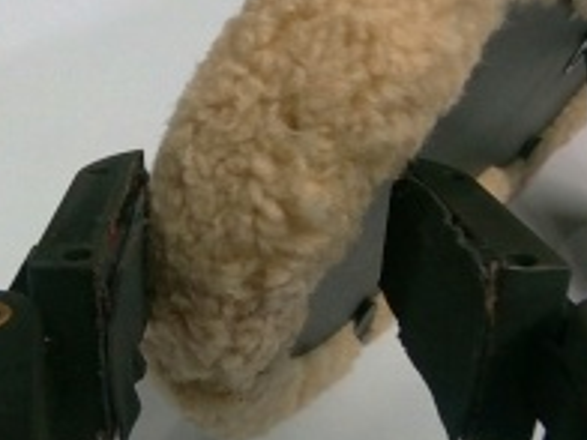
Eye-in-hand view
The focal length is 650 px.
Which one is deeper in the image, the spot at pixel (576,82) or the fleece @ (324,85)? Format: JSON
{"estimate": "spot at pixel (576,82)"}
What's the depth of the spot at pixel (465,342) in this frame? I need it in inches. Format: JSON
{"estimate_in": 3.2}
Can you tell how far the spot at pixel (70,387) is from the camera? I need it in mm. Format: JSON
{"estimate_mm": 74}
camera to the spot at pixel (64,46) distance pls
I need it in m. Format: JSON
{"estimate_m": 0.253}
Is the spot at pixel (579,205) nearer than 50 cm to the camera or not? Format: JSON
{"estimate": true}
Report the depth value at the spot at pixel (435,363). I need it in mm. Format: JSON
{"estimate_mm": 89}
